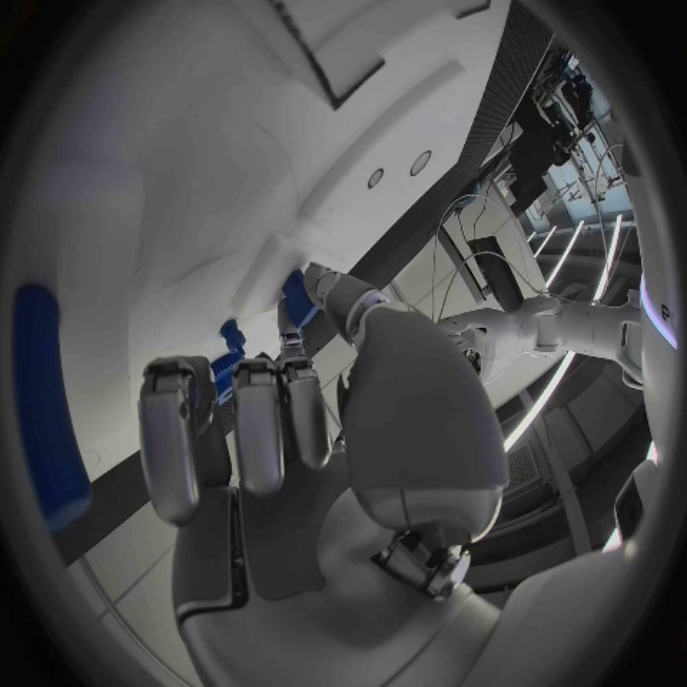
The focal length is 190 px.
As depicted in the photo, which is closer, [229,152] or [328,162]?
[229,152]

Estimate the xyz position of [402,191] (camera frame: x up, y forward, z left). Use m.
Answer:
(0.106, 0.143, -0.057)

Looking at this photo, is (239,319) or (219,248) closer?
(219,248)

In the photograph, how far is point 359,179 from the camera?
9.2 cm

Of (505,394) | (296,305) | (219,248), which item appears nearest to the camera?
(219,248)

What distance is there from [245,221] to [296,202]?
2.8 centimetres

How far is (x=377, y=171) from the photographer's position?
9.4 centimetres

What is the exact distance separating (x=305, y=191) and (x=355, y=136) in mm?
33

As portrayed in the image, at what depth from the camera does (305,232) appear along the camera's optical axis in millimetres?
110

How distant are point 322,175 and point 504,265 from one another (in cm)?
60.8

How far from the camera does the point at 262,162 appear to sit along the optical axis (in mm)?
56

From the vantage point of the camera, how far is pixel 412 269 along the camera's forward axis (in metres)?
1.300

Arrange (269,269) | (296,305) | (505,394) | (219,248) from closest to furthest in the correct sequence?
1. (219,248)
2. (269,269)
3. (296,305)
4. (505,394)

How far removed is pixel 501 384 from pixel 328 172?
69.10 inches

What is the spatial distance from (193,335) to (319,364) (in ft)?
5.125

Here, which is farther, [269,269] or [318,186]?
[269,269]

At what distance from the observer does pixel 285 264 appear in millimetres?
116

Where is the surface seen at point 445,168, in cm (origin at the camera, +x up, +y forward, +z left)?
(15.6, 16.2, -12.1)

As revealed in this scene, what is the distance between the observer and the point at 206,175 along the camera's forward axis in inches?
1.75

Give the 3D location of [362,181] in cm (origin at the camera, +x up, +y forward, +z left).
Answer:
(7.4, 9.5, -1.4)

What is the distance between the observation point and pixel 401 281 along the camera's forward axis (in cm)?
136.2

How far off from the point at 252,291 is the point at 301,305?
34mm

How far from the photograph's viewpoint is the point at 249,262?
96 mm
